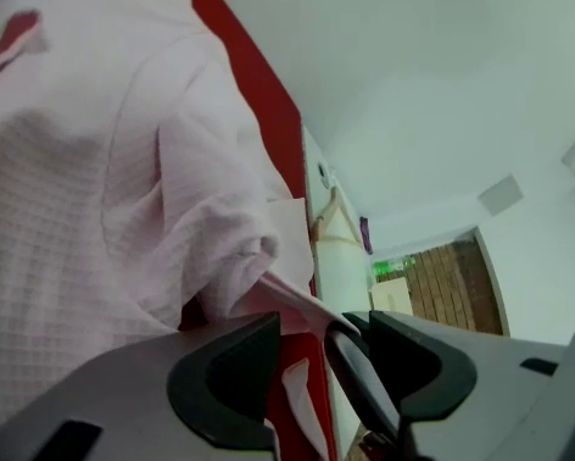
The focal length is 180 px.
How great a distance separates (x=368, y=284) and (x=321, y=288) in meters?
0.444

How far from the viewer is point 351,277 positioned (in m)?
0.398

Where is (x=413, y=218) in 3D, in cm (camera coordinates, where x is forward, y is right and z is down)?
(83.8, 66.8, -6.0)

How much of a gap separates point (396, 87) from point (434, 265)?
3.329 ft

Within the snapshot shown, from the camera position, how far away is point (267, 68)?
26.7 centimetres

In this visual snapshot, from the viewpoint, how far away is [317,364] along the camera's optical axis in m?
0.181

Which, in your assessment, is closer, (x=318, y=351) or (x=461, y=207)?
(x=318, y=351)

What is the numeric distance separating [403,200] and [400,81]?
0.566 metres

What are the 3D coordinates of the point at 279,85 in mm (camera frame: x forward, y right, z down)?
(299, -25, -272)

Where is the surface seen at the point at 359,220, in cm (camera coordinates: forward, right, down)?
(81.7, 33.8, -4.8)

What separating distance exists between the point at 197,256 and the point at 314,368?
177 mm

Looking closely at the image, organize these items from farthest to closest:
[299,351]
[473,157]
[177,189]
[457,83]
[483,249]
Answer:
[483,249], [473,157], [457,83], [299,351], [177,189]

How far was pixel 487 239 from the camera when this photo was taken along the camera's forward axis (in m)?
0.636

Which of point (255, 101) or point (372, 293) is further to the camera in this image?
point (372, 293)

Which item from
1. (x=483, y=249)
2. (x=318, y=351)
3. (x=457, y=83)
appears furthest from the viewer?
(x=483, y=249)

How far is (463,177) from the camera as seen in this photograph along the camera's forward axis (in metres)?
0.563

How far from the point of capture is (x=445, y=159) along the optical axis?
483mm

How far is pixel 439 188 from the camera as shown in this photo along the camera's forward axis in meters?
0.644

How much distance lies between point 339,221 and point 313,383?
33.0cm

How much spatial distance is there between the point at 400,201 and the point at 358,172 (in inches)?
13.20

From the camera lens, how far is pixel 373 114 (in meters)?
0.372

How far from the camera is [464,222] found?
2.298ft

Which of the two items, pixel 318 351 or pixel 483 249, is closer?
pixel 318 351
